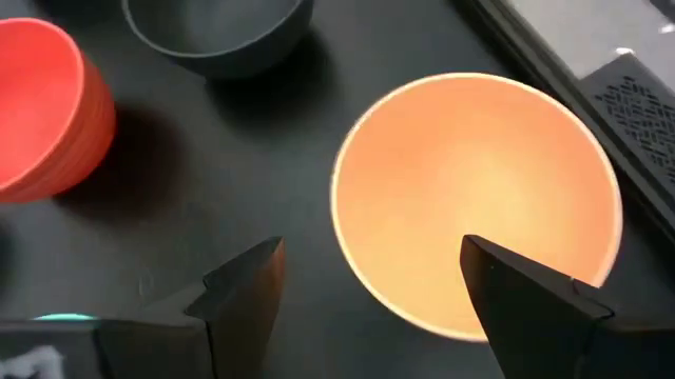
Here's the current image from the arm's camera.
Query: Compared to the red bowl at (57, 105), is the peach bowl at (469, 159) more to the left or to the right in this photo?
Result: Right
Query: right or left: where does the black bowl at (226, 37) have to go to get to the peach bowl at (469, 159)?
Result: Right
Query: To get to the red bowl at (57, 105), does the black bowl at (226, 37) need to travel up or down in the frame?
Result: Down
Query: In the image, going from the black bowl at (226, 37) to the peach bowl at (469, 159), is the direction up or down?
Result: Down
